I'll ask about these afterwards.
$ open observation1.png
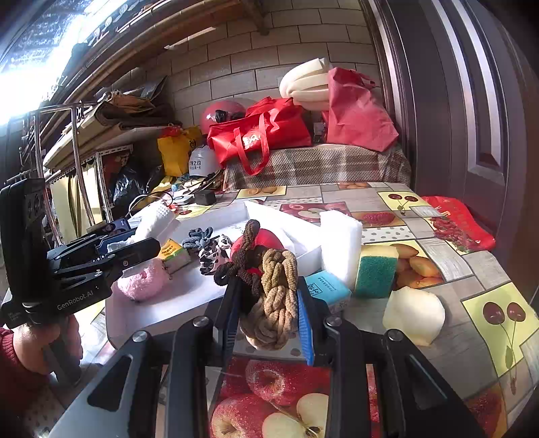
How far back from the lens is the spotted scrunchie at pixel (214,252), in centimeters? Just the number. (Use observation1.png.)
29.4

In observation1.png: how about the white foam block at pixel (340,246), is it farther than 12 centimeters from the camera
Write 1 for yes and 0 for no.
1

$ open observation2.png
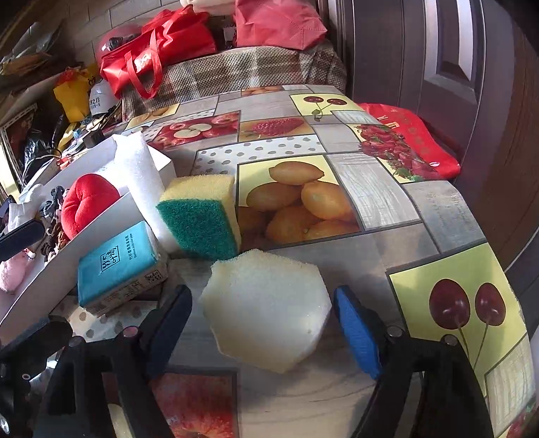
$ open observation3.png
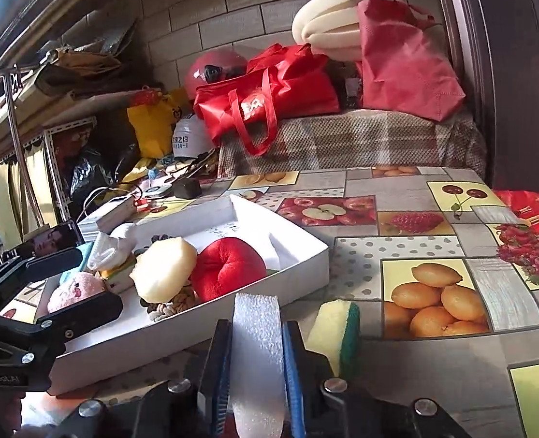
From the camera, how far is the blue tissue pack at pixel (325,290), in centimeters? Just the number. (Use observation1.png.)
19.8

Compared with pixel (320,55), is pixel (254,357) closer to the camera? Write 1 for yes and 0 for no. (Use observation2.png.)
1

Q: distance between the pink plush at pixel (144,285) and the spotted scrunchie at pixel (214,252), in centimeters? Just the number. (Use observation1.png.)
11.2

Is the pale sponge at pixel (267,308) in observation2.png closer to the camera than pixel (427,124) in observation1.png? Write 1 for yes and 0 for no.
1

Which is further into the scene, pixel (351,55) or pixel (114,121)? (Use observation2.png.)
pixel (114,121)

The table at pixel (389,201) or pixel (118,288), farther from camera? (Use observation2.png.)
table at pixel (389,201)

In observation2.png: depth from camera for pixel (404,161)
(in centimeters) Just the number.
21.6

